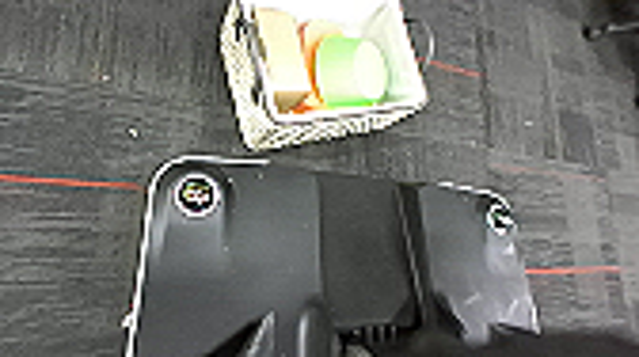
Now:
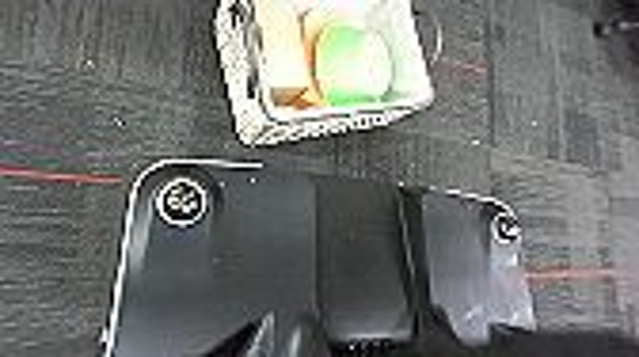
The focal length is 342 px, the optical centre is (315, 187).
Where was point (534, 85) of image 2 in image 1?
[527, 87]
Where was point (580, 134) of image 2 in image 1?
[575, 133]
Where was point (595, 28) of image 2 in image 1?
[584, 32]
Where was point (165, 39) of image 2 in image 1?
[174, 54]
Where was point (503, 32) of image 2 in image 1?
[495, 38]
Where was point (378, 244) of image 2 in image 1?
[380, 236]
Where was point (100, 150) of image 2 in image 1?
[116, 157]
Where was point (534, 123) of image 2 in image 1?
[528, 123]
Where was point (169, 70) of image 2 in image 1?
[178, 82]
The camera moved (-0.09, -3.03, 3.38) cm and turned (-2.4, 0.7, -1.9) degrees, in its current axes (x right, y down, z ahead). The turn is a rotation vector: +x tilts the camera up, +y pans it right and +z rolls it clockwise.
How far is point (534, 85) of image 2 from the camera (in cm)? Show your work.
Match in image 1: (527, 87)
Lens distortion: small
Corrected for the turn = (527, 87) rotated by (2.4, -0.7, 1.9) degrees = (527, 79)
Parallax in x = 527 - 534 = -7 px, too small to triangulate
Depth by eye ≈ 117.4 cm
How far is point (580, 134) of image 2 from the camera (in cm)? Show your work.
Match in image 1: (575, 133)
Lens distortion: small
Corrected for the turn = (575, 133) rotated by (2.4, -0.7, 1.9) degrees = (572, 127)
Parallax in x = 572 - 580 = -8 px, too small to triangulate
Depth by eye ≈ 125.1 cm
